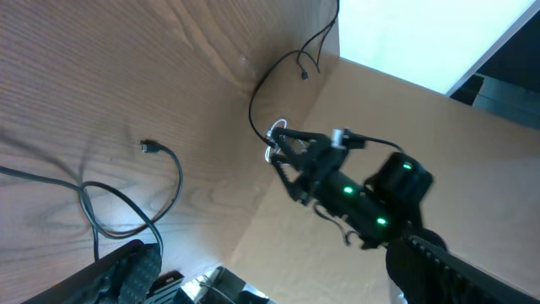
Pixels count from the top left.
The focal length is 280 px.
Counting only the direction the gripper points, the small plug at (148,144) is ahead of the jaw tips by 23.4 cm.
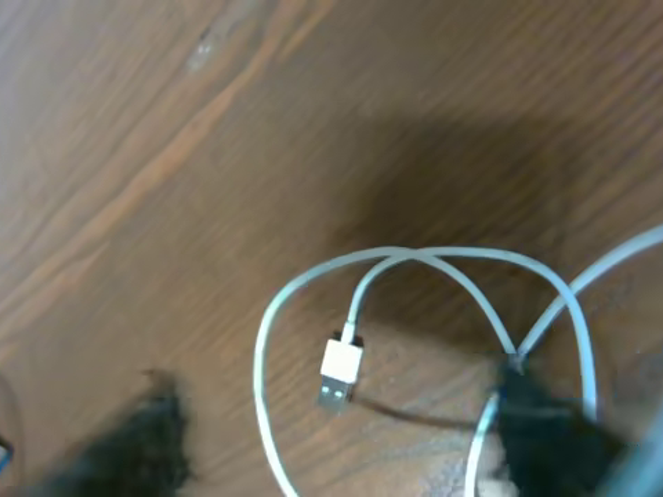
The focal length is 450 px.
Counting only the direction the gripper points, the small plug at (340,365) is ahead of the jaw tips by 6.9 cm.
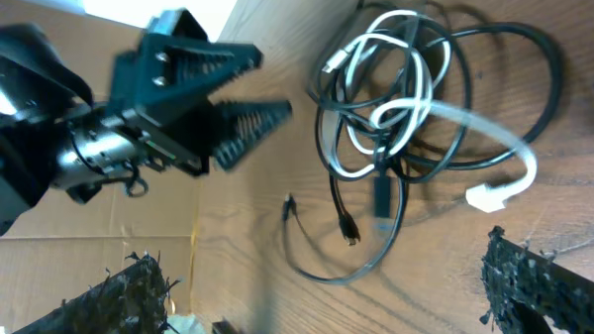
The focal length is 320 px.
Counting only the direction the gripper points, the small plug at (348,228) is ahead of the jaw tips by 16.2 cm.
